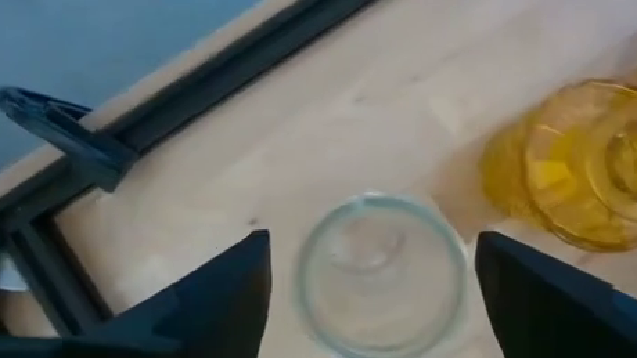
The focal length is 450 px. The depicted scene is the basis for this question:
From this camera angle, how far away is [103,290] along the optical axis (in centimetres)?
26.3

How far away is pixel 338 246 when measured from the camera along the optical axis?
0.844ft

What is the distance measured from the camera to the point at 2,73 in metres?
1.11

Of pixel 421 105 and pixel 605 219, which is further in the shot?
pixel 421 105

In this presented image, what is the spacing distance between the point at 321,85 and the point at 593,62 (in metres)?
0.16

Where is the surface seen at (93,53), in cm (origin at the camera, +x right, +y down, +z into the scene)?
(-55.1, -30.9, 110.2)

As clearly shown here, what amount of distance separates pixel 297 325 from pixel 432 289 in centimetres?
8.0

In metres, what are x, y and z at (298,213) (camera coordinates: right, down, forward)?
(-0.011, 0.020, 0.259)

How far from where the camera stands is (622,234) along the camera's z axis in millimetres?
166

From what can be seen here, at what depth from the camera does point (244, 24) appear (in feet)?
0.83

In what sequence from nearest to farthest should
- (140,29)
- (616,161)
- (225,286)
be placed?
1. (225,286)
2. (616,161)
3. (140,29)

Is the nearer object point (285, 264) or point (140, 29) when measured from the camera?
point (285, 264)

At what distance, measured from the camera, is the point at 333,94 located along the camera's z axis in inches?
10.19

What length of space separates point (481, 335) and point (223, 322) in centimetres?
22.1

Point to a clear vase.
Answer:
(381, 279)

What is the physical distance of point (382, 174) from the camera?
25.7 cm

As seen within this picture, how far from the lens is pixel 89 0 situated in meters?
1.11

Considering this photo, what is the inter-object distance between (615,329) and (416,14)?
230 mm
